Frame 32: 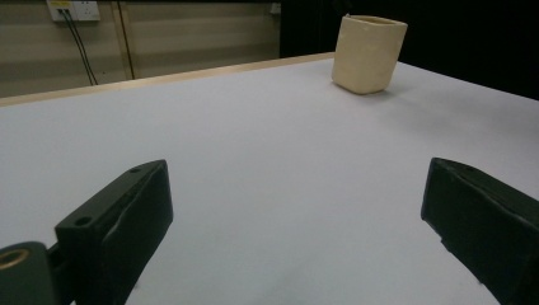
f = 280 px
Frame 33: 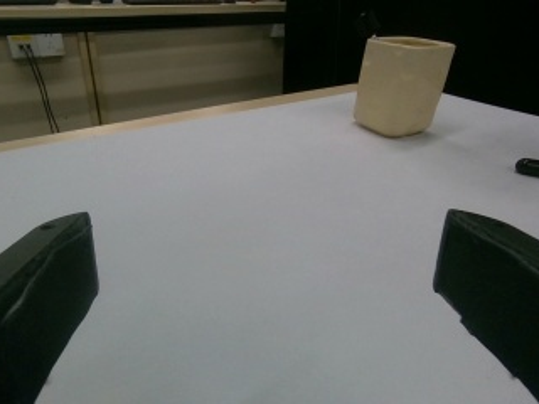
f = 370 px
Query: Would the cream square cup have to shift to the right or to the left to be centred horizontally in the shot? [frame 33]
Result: left
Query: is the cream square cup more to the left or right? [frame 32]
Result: right
